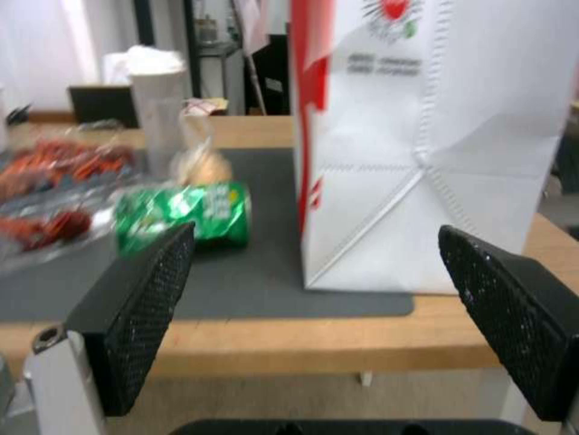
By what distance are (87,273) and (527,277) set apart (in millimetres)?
383

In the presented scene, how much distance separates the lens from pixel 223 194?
13.29 inches

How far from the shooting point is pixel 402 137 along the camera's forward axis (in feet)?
0.779

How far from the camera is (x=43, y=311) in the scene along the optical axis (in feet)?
0.929

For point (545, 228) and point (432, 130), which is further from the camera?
point (545, 228)

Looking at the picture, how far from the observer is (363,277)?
0.283 meters

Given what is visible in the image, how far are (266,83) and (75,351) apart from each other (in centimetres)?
288.7

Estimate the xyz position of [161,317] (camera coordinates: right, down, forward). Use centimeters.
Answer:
(-4.3, 2.4, 9.8)

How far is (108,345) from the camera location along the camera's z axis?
0.073 m

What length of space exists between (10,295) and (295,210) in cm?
32.7

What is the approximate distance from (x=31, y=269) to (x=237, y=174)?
29.8cm

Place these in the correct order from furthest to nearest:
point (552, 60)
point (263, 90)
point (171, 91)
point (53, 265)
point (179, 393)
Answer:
point (263, 90) > point (179, 393) > point (171, 91) > point (53, 265) > point (552, 60)

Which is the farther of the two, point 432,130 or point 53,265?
point 53,265

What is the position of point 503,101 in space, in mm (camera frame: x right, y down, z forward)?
(165, -69, 225)

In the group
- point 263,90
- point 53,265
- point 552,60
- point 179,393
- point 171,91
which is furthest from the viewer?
point 263,90

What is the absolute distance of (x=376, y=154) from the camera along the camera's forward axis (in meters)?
0.243

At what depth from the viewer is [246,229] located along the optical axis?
0.342m

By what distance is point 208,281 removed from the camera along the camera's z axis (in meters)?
0.309

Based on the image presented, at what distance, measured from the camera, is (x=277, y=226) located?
1.275 ft

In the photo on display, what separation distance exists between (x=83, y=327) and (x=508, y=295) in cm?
11.5

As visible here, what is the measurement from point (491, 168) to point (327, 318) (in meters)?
0.169

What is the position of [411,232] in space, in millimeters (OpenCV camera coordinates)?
(109, 8, 264)

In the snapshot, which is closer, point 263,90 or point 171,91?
point 171,91
